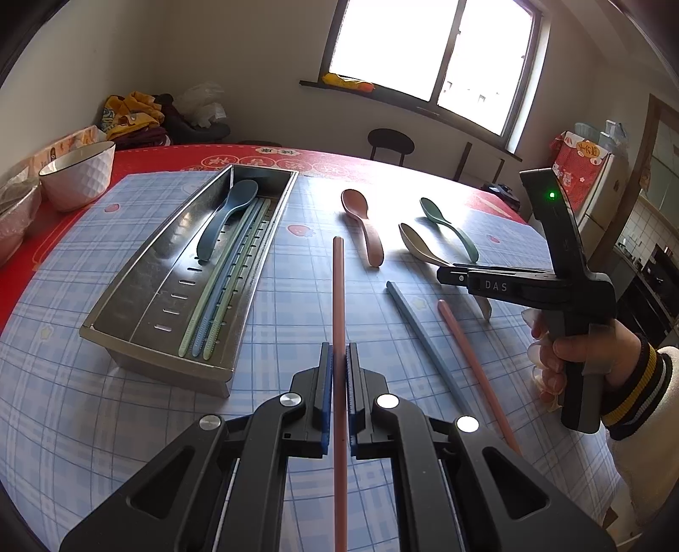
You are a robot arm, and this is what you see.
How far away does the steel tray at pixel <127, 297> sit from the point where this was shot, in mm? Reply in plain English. The distance from the camera to the steel tray at pixel <127, 297> is 130 millimeters.
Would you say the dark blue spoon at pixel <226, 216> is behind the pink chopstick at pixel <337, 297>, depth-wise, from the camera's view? Yep.
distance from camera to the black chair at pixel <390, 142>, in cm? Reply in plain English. The distance between the lens and the black chair at pixel <390, 142> is 117.4 centimeters.
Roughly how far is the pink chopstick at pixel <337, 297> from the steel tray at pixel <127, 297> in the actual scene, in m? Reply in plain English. The distance separating the pink chopstick at pixel <337, 297> and the steel tray at pixel <127, 297> is roughly 0.139 meters.
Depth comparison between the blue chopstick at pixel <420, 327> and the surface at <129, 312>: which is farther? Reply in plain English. Comparing how far the blue chopstick at pixel <420, 327> and the surface at <129, 312> are from the camera, the farther is the blue chopstick at pixel <420, 327>.
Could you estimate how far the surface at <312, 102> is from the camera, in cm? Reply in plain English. The distance from the camera to the surface at <312, 102> is 104.3 centimeters.
